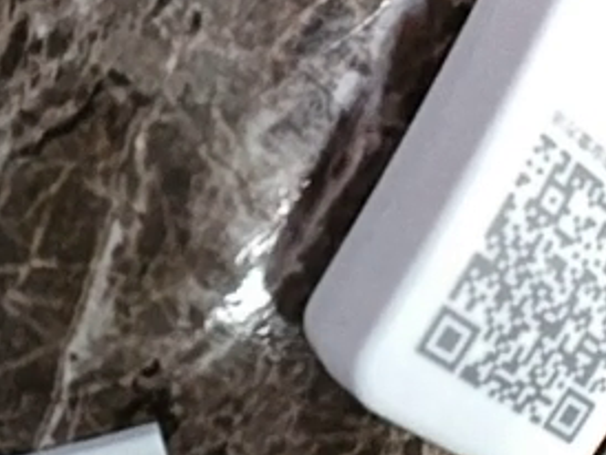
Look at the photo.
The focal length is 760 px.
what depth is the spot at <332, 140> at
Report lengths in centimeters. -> 9.0cm
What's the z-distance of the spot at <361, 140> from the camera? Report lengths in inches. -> 3.6in
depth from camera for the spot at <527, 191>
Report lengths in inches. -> 2.9in
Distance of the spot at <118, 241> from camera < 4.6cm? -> no
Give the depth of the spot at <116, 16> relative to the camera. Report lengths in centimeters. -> 8.0cm
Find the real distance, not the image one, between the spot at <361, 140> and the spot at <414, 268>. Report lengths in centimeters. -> 2.4cm
